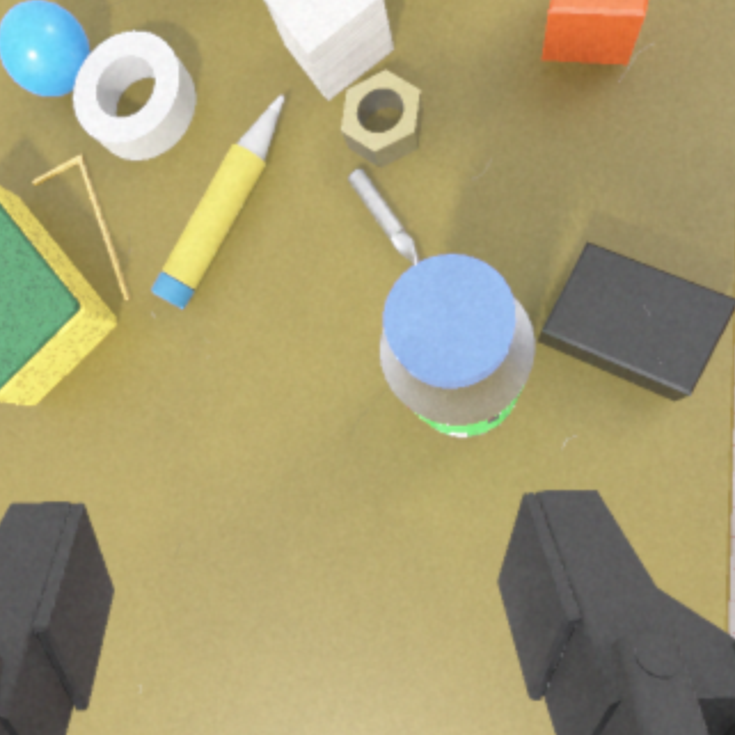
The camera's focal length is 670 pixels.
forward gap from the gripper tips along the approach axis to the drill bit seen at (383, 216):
21 centimetres.
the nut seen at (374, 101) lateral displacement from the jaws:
4 centimetres right.
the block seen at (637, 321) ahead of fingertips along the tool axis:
14 centimetres.
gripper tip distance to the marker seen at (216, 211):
23 centimetres.
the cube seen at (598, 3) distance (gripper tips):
25 centimetres.
